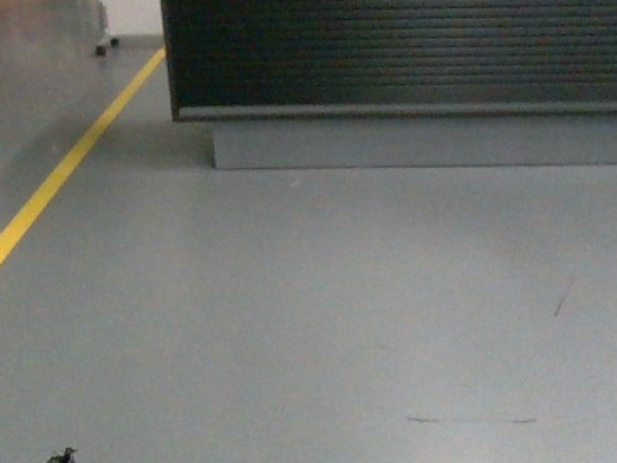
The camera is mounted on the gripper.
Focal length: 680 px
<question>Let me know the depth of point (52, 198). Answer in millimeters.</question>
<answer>1756</answer>
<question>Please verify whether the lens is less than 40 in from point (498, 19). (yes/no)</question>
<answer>No.</answer>
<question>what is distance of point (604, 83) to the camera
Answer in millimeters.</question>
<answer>1750</answer>
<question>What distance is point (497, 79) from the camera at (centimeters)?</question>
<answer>173.8</answer>
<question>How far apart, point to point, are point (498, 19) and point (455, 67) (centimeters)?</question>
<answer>14.5</answer>
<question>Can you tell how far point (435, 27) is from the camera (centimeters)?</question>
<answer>168.6</answer>
